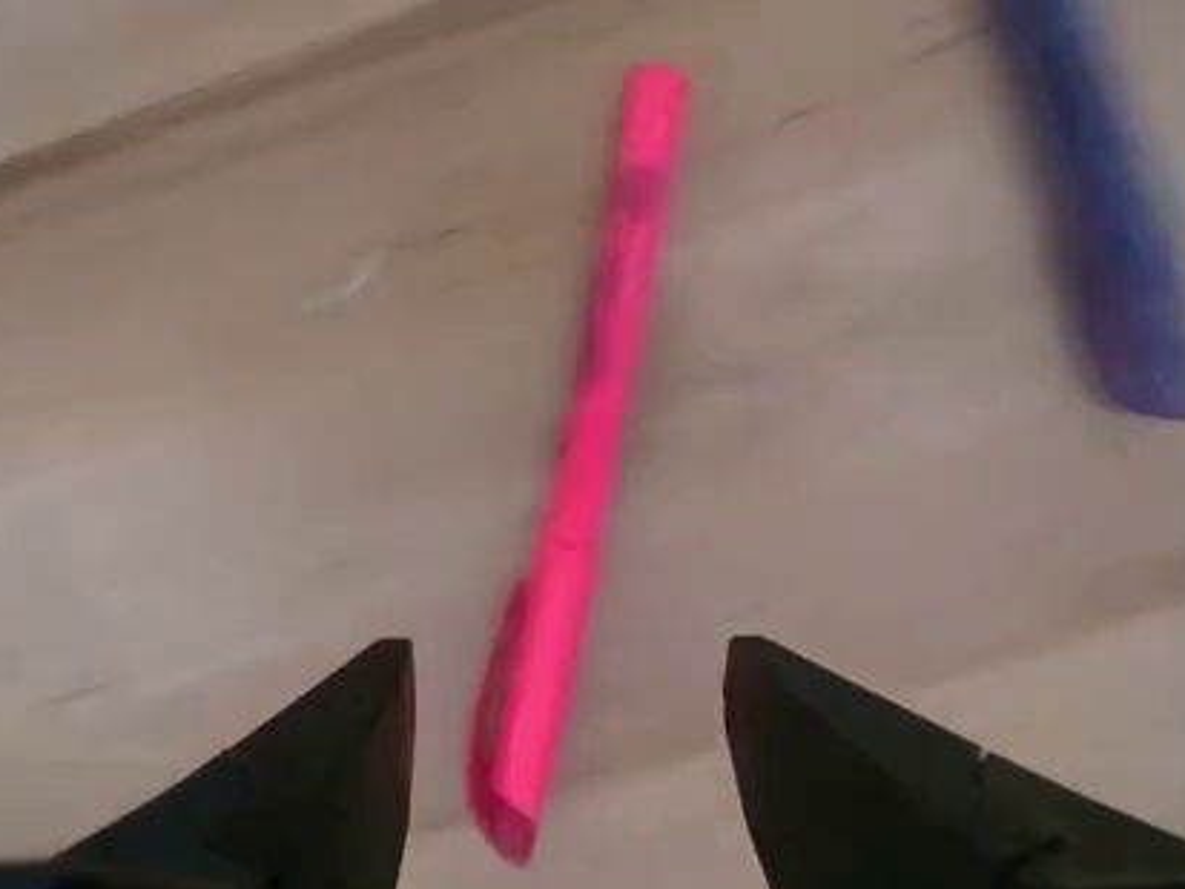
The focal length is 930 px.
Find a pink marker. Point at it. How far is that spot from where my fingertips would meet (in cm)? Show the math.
Where the fingertips would meet: pixel (578, 687), depth ≈ 11.0 cm
Pink marker: pixel (526, 692), depth ≈ 16.5 cm
Ahead = object depth - fingertip depth = 16.5 - 11.0 = 5.5 cm
Right of the fingertips ≈ -0.4 cm
Down from the fingertips ≈ 1.1 cm
Distance = sqrt(ahead^2 + right^2 + down^2) = sqrt(5.5^2 + (-0.4)^2 + 1.1^2) = 5.6 cm
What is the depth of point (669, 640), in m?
0.17
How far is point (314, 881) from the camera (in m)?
0.07
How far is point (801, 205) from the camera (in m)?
0.15
